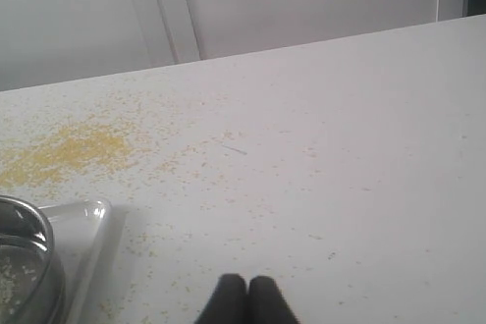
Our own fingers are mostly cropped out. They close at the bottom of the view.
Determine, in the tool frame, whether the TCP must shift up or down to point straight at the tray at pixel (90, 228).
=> Go down.
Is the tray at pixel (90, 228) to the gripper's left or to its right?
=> Left, that's it.
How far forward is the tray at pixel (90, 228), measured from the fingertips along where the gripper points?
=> 289mm more.
